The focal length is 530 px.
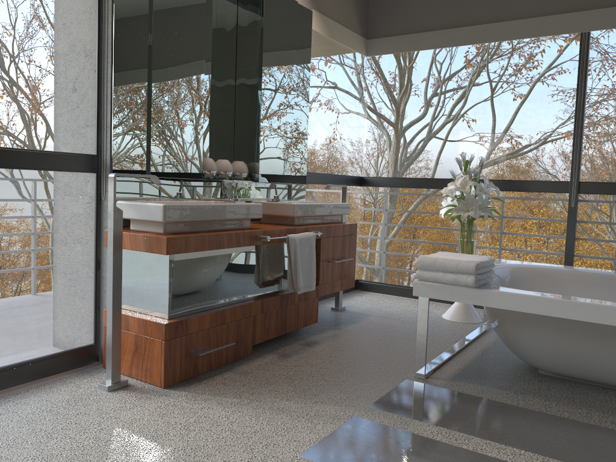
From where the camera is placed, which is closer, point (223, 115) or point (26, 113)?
point (223, 115)

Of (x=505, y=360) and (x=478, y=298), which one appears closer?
(x=478, y=298)

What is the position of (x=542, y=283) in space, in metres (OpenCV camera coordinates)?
(1.51, 0.37, 3.43)

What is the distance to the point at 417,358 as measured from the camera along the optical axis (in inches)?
108

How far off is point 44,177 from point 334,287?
20112mm

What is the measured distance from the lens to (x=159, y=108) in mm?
2903

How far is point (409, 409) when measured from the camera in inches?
92.5

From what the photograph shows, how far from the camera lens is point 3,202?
4.07 m

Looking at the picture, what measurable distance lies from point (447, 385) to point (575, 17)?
9.78 feet

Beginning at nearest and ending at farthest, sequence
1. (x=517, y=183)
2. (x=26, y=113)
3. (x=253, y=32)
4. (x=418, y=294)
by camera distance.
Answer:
(x=418, y=294) → (x=253, y=32) → (x=517, y=183) → (x=26, y=113)

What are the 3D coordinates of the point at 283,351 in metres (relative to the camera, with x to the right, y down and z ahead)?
(-0.14, 0.73, 3.12)

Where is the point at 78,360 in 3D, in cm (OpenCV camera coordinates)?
(-116, 68, 270)

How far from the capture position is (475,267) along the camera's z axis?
2548 millimetres

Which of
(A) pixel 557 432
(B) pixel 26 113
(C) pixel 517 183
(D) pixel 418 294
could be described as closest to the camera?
(A) pixel 557 432

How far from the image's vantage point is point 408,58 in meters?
15.8

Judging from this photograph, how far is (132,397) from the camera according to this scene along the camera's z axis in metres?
2.36

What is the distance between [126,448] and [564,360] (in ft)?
6.84

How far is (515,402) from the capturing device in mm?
2469

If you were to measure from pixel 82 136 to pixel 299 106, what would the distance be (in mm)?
3533

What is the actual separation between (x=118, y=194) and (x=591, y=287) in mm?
2837

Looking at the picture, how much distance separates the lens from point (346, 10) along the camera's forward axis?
4.56 m

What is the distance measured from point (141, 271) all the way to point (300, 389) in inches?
37.8
